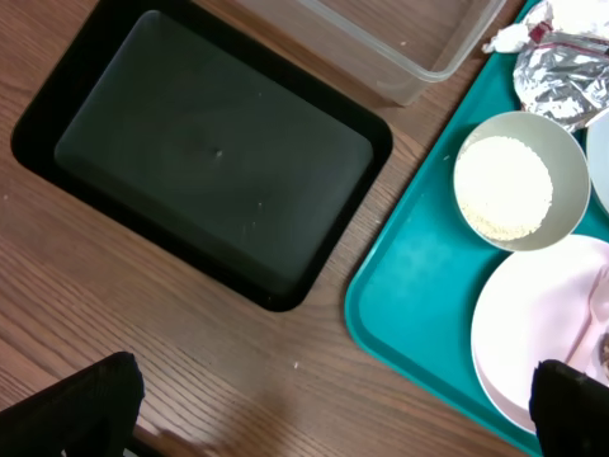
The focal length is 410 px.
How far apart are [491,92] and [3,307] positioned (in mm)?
485

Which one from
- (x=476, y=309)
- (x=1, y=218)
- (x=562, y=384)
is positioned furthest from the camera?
(x=1, y=218)

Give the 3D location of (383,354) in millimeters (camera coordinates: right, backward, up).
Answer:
(71, -363, -113)

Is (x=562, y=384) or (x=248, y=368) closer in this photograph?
(x=562, y=384)

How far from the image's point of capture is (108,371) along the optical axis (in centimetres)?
8.6

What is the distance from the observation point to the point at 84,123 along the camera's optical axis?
1.256ft

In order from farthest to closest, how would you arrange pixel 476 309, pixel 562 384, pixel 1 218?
pixel 1 218 > pixel 476 309 > pixel 562 384

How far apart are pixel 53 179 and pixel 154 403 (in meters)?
0.217

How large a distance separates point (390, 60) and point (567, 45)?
0.560 feet

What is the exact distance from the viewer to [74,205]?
0.383m

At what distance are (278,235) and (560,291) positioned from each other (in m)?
0.270

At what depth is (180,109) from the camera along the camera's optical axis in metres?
0.382

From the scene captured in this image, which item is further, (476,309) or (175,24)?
(175,24)

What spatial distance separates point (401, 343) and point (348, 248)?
3.96 inches

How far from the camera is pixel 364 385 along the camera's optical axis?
376 millimetres

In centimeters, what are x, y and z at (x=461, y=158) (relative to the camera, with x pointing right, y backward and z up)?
(14.3, -36.7, 6.4)

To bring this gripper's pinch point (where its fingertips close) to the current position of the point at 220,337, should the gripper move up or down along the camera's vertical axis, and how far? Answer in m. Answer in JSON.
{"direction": "down", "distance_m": 0.064}

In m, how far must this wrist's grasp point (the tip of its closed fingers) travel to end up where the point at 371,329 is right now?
0.291

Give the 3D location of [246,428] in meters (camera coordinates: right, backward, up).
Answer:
(-0.052, -0.376, -0.180)

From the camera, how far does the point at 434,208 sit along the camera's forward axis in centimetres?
37.8

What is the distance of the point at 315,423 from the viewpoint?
375 millimetres

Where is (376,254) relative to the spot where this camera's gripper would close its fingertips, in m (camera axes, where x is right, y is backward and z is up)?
(0.058, -0.271, 0.011)

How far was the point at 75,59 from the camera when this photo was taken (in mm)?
363

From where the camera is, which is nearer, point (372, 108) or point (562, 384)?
point (562, 384)

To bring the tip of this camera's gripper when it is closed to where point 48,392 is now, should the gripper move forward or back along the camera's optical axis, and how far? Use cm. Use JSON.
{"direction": "back", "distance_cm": 2.0}

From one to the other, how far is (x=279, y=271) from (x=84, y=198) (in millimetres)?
185

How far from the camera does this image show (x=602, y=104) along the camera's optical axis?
343 mm
